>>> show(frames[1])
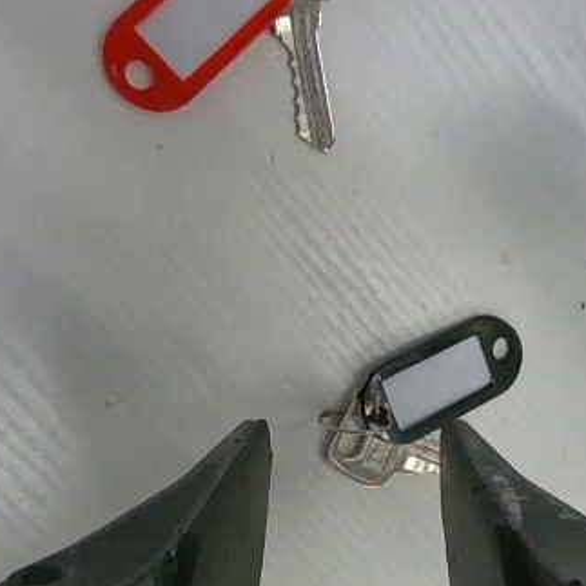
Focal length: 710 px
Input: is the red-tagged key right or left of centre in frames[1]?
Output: left
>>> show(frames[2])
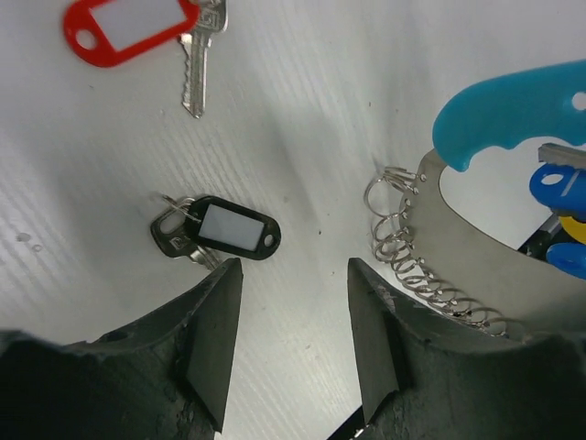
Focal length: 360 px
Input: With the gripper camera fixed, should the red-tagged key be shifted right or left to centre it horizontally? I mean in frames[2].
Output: right
